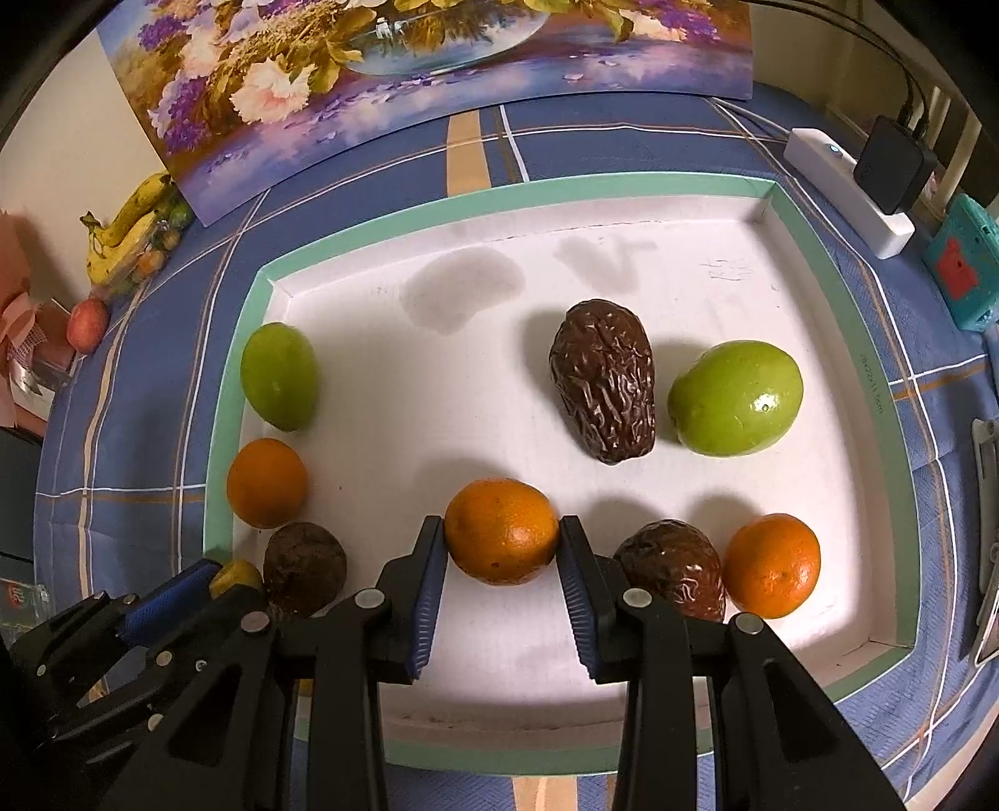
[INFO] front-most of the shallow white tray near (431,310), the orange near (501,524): the orange
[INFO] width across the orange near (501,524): 0.03 m
